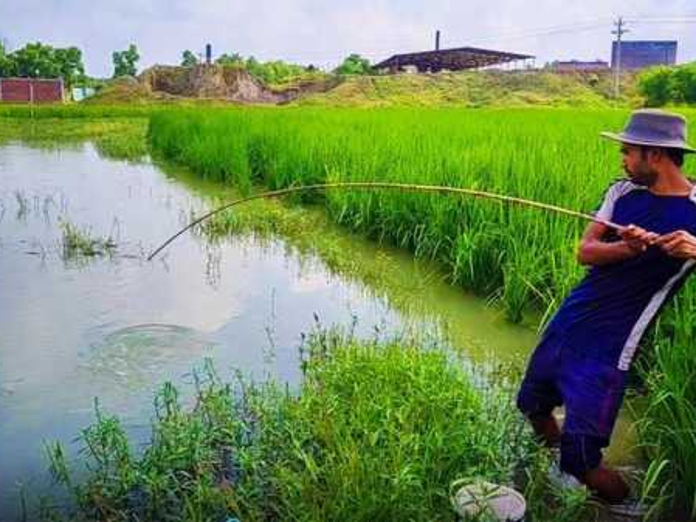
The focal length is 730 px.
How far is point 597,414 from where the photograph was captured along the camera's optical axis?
7.03 feet

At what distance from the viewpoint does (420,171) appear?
6.14m

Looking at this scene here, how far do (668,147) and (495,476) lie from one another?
3.82 feet

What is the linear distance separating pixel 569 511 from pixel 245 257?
13.4 feet

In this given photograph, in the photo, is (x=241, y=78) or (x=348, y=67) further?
(x=348, y=67)

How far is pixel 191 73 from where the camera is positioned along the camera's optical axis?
164 ft

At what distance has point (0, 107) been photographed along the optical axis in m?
29.7

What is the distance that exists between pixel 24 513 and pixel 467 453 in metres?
1.42

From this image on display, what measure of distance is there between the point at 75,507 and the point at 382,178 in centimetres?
455

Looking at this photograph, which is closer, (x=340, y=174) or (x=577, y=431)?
(x=577, y=431)

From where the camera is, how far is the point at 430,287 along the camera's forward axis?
4931 millimetres

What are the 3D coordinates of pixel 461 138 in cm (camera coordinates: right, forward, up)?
(135, 869, 146)

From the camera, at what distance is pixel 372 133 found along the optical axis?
9588mm

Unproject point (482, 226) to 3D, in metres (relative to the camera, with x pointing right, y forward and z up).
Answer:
(0.89, 4.81, 0.23)

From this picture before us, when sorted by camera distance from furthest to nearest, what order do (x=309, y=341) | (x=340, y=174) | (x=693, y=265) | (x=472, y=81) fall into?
(x=472, y=81), (x=340, y=174), (x=309, y=341), (x=693, y=265)

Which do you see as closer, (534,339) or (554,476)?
(554,476)

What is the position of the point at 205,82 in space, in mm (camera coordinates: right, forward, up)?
(-9341, 48381, 11692)

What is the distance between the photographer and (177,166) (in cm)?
1245

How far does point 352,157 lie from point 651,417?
5.23 metres

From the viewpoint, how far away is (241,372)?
3.45m

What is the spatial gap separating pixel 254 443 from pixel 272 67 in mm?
66825

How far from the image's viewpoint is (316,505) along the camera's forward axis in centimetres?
206

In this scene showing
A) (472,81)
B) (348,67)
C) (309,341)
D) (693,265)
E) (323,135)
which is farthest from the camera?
(348,67)
